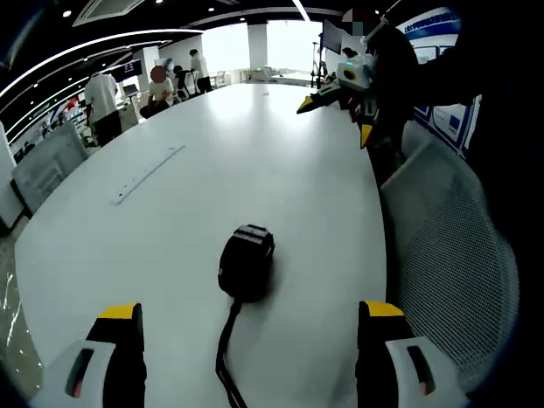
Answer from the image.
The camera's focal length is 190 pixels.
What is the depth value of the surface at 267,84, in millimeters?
1629 millimeters
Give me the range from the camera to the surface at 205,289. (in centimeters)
22.3 centimeters
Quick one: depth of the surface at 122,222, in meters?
0.299 meters
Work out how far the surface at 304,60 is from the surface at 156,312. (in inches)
204.8 inches
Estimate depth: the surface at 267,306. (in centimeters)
21.3 centimeters
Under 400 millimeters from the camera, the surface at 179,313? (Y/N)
Y
